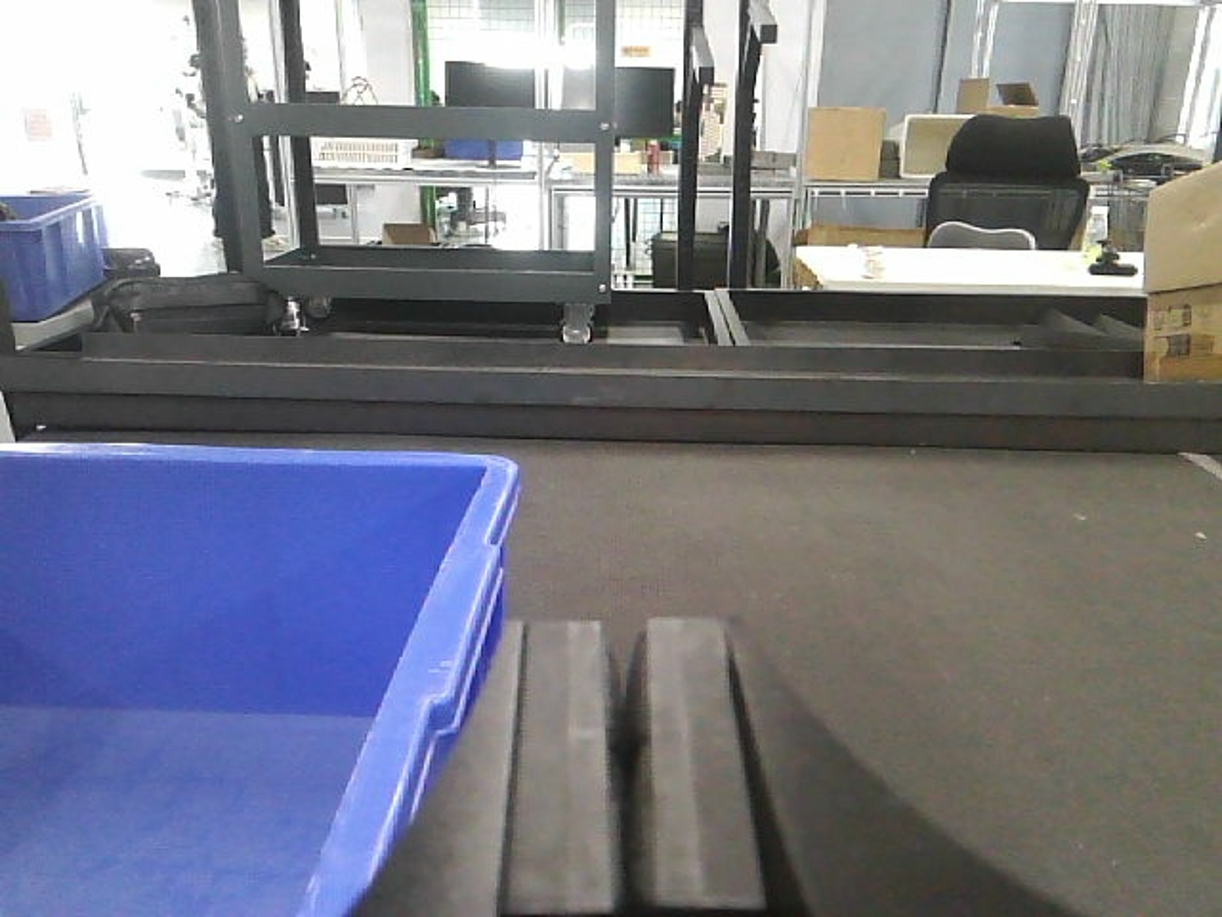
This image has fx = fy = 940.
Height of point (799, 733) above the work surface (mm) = 317
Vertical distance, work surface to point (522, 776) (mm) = 316
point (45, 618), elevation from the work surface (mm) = 67
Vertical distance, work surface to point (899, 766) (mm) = 0
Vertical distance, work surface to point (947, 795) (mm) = 0
